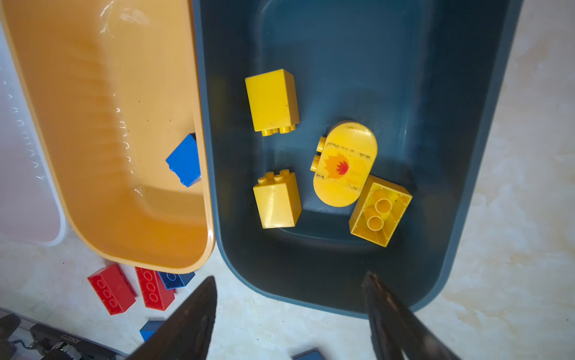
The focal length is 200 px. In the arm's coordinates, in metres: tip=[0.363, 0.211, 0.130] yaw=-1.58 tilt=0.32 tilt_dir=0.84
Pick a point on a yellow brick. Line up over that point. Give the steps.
Yellow brick: at (276, 193)
Where the gripper would land: (315, 196)
Error right in the image ≈ -0.030 m
Error up in the image ≈ 0.013 m
Image right, in the arm's axes = (cos(yaw), sin(yaw)) = (cos(-1.58), sin(-1.58)) = (-0.009, -1.000)
Image up, in the arm's axes = (-sin(yaw), cos(yaw)) = (1.000, -0.009)
Move = error right × image right + error up × image up = -0.030 × (-0.009, -1.000) + 0.013 × (1.000, -0.009) = (0.013, 0.030) m
New position = tip + move = (0.363, 0.211) + (0.013, 0.030) = (0.376, 0.241) m
Length of the move = √(0.013² + 0.030²) = 0.033 m
Already lined up (within 0.02 m)? 0.033 ≥ 0.02, so no
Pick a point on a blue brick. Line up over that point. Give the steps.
Blue brick: at (182, 160)
Where the gripper would land: (315, 196)
Error right in the image ≈ -0.120 m
Error up in the image ≈ 0.036 m
Image right, in the arm's axes = (cos(yaw), sin(yaw)) = (cos(-1.58), sin(-1.58)) = (-0.009, -1.000)
Image up, in the arm's axes = (-sin(yaw), cos(yaw)) = (1.000, -0.009)
Move = error right × image right + error up × image up = -0.120 × (-0.009, -1.000) + 0.036 × (1.000, -0.009) = (0.037, 0.120) m
New position = tip + move = (0.363, 0.211) + (0.037, 0.120) = (0.400, 0.331) m
Length of the move = √(0.037² + 0.120²) = 0.126 m
Already lined up (within 0.02 m)? 0.126 ≥ 0.02, so no
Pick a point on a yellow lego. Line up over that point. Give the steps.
Yellow lego: at (384, 200)
Where the gripper would land: (315, 196)
Error right in the image ≈ 0.058 m
Error up in the image ≈ 0.011 m
Image right, in the arm's axes = (cos(yaw), sin(yaw)) = (cos(-1.58), sin(-1.58)) = (-0.009, -1.000)
Image up, in the arm's axes = (-sin(yaw), cos(yaw)) = (1.000, -0.009)
Move = error right × image right + error up × image up = 0.058 × (-0.009, -1.000) + 0.011 × (1.000, -0.009) = (0.010, -0.058) m
New position = tip + move = (0.363, 0.211) + (0.010, -0.058) = (0.373, 0.153) m
Length of the move = √(0.010² + (-0.058)²) = 0.059 m
Already lined up (within 0.02 m)? 0.059 ≥ 0.02, so no
